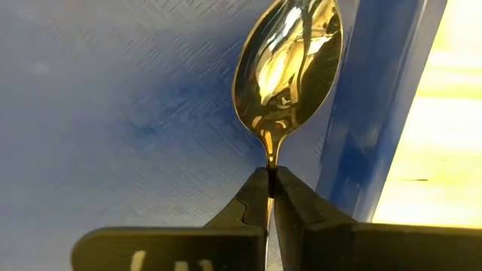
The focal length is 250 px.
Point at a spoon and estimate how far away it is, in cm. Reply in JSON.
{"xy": [288, 63], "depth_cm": 8.5}
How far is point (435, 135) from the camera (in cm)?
11.4
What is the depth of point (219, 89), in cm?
10.3
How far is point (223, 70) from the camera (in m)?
0.101
